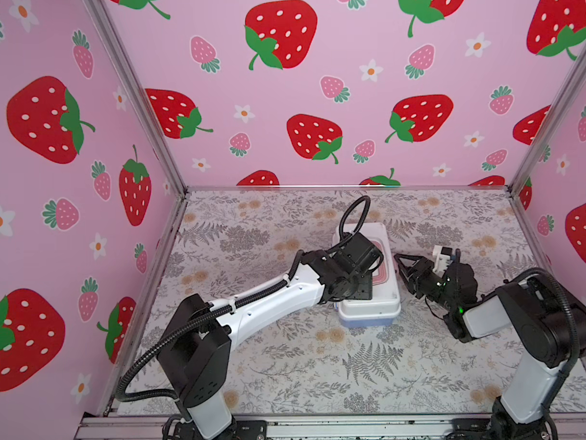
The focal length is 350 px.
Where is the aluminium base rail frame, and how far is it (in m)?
(583, 436), 0.774 m
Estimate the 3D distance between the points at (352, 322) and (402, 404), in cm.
21.8
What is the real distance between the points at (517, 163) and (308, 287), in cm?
99.1
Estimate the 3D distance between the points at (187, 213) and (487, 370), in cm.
100.1
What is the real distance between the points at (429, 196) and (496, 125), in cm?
30.3
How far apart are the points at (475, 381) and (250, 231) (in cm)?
75.3
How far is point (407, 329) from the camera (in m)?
0.918
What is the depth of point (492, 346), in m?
0.889
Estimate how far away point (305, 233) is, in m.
1.122
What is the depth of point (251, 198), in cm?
122.3
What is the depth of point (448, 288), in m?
0.783
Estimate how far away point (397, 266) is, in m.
0.911
